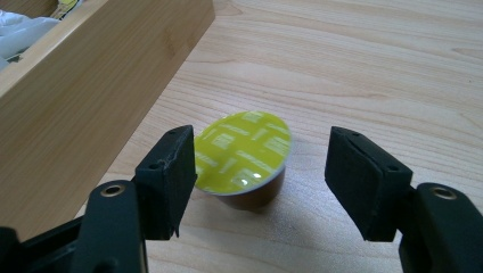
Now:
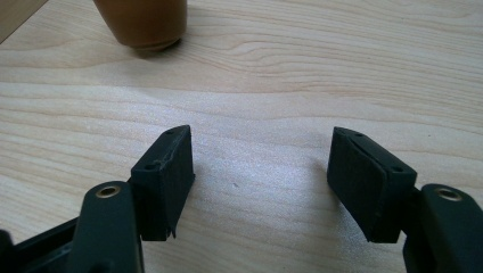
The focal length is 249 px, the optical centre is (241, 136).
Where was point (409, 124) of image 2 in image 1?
out of view
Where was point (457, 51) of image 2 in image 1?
out of view
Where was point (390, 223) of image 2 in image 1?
on the gripper
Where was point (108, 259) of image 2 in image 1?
on the gripper
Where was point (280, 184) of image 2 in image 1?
out of view
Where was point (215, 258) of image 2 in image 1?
out of view
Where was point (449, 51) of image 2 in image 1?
out of view
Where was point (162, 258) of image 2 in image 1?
out of view
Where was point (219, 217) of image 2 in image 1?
out of view
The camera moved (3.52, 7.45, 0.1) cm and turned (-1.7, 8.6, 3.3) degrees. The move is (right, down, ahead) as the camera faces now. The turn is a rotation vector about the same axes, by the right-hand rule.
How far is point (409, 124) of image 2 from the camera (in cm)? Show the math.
Match in image 1: out of view, so can't triangulate
Estimated depth ≈ 12.1 cm
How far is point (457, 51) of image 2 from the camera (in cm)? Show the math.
Match in image 1: out of view, so can't triangulate
Estimated depth ≈ 14.6 cm
